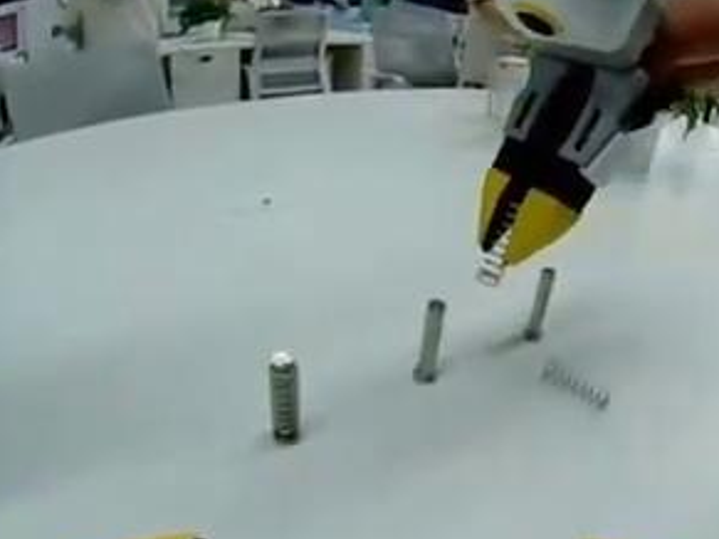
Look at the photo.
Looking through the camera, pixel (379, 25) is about 98 in away.
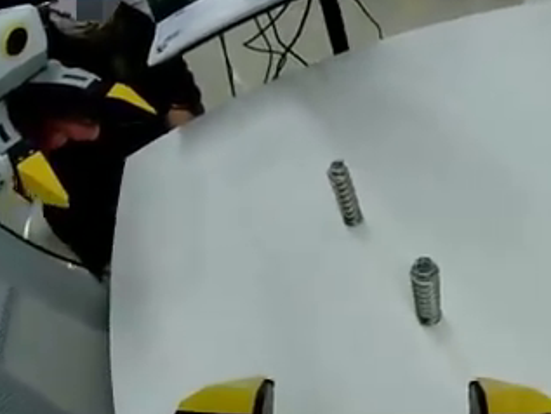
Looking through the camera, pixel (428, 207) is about 11 in away.
